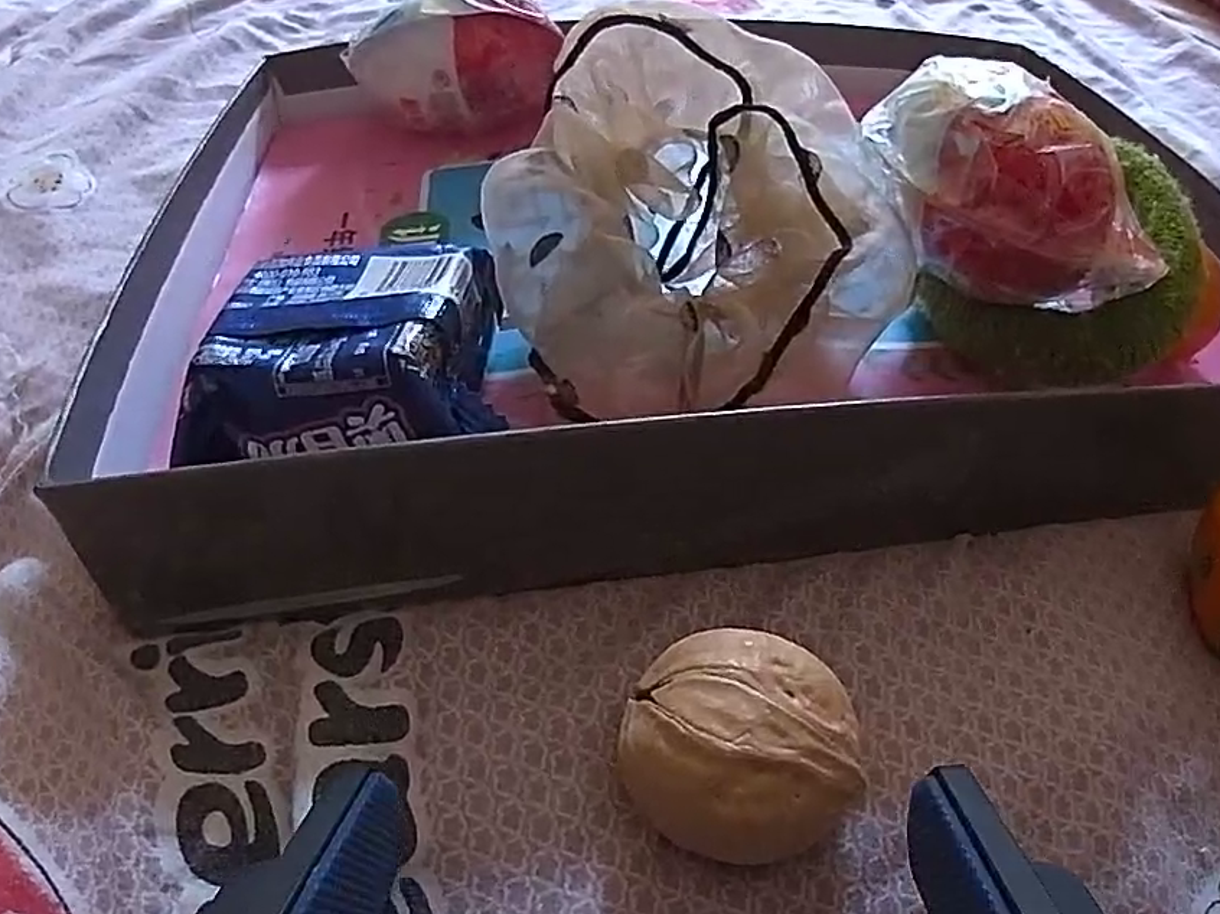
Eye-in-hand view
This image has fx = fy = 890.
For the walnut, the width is 3.5cm.
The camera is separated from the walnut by 11.2cm.
